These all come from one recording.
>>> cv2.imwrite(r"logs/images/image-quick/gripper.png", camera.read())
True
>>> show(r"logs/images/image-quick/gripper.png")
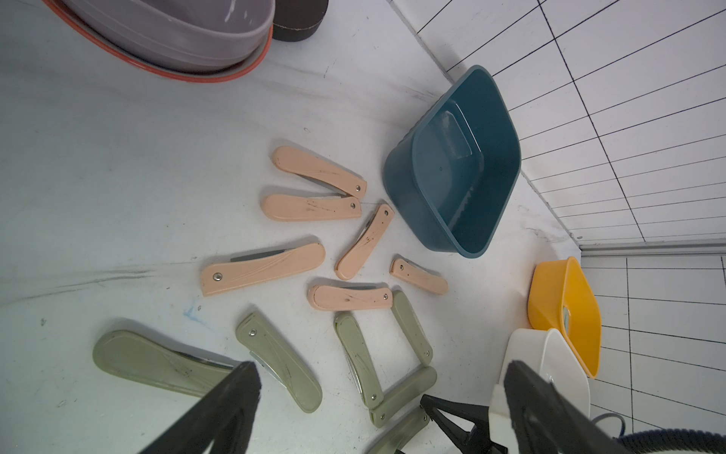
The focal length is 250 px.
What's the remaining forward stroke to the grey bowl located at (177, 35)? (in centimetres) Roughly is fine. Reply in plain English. In the pointing direction, the distance still to close between the jaws and the grey bowl located at (177, 35) is 9 centimeters.
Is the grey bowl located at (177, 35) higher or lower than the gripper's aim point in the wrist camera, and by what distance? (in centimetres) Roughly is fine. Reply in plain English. Relative to where the jaws point in the wrist view, the grey bowl located at (177, 35) is 11 centimeters up.
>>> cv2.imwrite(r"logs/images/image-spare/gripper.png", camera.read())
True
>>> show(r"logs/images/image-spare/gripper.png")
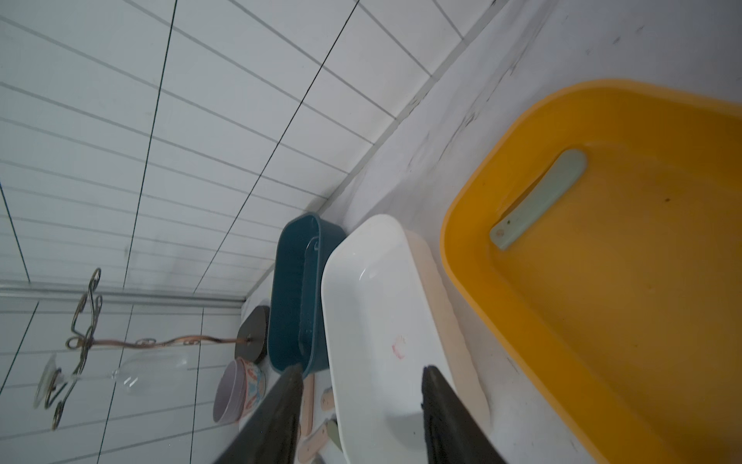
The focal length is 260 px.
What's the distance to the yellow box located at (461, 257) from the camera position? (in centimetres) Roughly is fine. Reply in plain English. In this image, the depth of the yellow box located at (461, 257) is roughly 23 centimeters.
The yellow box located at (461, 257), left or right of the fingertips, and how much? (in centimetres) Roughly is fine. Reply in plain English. Lining my fingers up with the yellow box located at (461, 257) takes a sideways move of 9 centimeters right.
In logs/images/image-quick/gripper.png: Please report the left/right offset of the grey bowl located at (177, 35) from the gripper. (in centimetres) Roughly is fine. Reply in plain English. The off-center distance of the grey bowl located at (177, 35) from the gripper centerline is 10 centimeters left.
